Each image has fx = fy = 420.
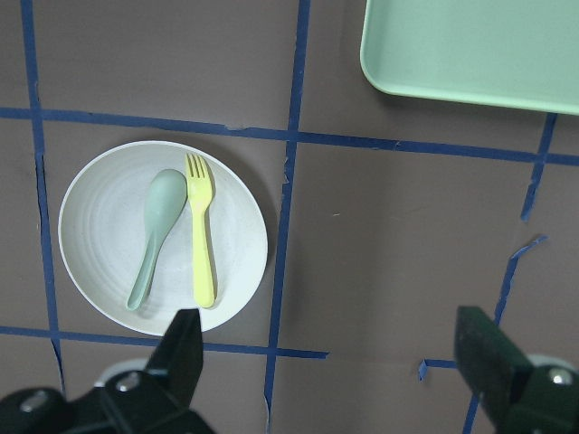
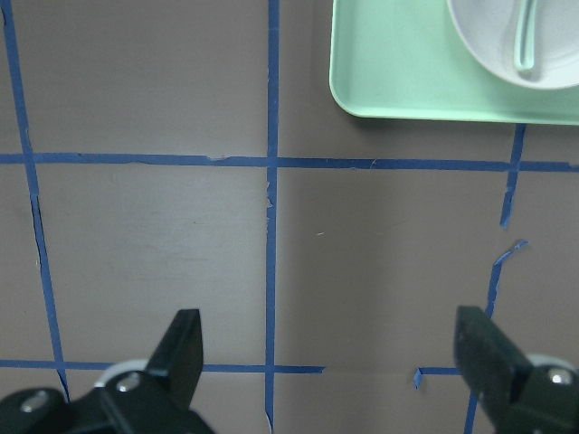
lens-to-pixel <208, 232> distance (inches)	17.1
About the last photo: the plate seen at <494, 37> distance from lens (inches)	15.1
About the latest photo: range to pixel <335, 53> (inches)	15.1
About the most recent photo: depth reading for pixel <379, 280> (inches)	17.7
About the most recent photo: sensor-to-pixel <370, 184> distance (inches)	16.6
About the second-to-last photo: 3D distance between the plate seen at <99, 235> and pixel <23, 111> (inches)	5.2
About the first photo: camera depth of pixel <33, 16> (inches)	14.4
